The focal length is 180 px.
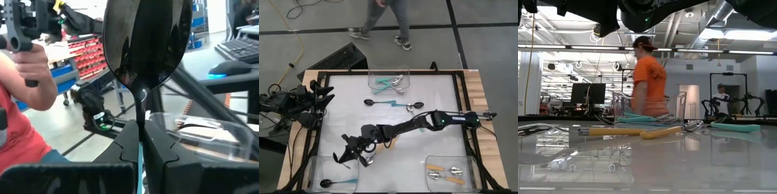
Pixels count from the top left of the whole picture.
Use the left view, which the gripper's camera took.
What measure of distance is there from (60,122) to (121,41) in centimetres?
294.4

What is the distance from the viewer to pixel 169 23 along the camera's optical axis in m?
0.093

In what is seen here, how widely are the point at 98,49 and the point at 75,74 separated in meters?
0.810

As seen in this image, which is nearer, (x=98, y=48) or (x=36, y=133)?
(x=36, y=133)

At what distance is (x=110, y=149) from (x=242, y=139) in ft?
0.805

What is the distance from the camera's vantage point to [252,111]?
42.49 inches

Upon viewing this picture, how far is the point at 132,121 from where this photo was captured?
0.342 feet

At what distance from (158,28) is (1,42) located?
16.47 inches

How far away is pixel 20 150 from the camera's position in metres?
0.591

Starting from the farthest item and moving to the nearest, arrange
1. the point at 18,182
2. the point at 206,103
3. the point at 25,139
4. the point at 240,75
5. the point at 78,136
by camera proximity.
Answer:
the point at 78,136, the point at 25,139, the point at 240,75, the point at 206,103, the point at 18,182

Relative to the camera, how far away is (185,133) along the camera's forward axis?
16.24 inches

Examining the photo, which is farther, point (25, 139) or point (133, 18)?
point (25, 139)

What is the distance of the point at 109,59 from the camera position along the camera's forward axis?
0.094 meters

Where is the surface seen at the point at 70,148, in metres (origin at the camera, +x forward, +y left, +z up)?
(1.994, 0.687, -0.599)

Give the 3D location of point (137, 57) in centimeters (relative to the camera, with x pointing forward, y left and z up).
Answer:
(9.7, -0.5, 2.2)

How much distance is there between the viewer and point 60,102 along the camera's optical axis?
3.674 meters

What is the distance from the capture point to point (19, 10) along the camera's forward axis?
0.332m

